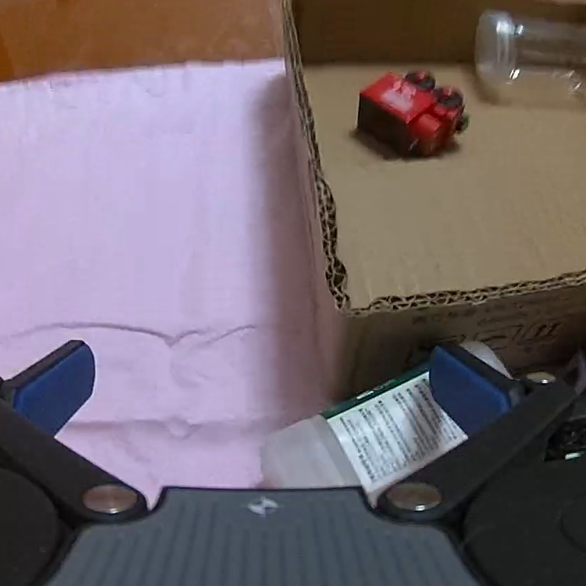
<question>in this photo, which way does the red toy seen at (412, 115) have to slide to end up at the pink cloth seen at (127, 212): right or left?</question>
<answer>left</answer>
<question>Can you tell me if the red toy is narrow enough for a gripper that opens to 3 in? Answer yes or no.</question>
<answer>yes</answer>
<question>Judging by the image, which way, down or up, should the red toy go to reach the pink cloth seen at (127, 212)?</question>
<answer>down</answer>
